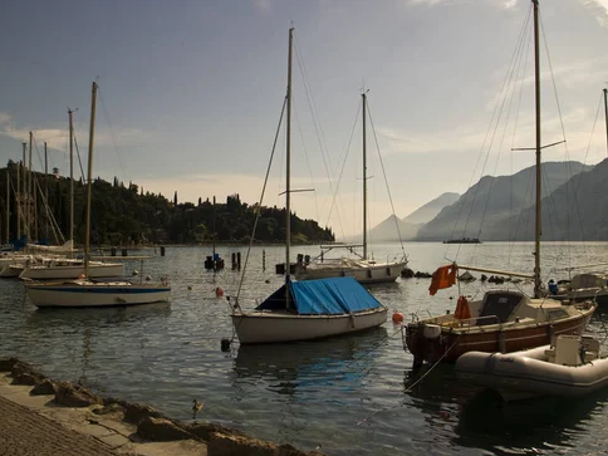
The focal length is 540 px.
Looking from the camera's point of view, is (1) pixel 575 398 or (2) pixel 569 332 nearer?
(1) pixel 575 398

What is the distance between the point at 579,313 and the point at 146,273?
6704 cm

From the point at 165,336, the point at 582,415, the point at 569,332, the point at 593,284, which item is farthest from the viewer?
the point at 593,284

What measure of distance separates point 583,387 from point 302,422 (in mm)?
8388

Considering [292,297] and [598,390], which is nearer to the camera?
[598,390]

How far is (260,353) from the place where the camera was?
873 inches

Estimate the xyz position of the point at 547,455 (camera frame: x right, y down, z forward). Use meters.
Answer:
(5.49, 5.14, 12.00)

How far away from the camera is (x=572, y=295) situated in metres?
35.9

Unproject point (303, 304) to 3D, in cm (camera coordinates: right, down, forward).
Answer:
(-2, 345, 2419)

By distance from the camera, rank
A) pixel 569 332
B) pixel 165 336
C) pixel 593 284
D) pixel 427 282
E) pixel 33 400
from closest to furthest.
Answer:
pixel 33 400 < pixel 569 332 < pixel 165 336 < pixel 593 284 < pixel 427 282

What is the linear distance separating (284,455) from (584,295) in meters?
34.1

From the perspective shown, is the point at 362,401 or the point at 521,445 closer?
the point at 521,445

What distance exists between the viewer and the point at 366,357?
72.8 ft

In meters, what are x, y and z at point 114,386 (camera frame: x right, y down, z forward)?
(-6.10, 5.12, 17.64)

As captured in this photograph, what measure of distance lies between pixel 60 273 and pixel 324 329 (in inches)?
1542

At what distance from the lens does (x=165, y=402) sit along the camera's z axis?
15.8m

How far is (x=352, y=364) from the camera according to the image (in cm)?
2078

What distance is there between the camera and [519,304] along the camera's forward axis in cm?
2110

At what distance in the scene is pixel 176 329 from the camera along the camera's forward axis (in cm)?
2911

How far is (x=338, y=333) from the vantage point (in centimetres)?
2518

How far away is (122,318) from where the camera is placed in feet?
108

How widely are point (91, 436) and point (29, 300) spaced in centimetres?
3504

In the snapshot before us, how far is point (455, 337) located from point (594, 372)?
14.7ft
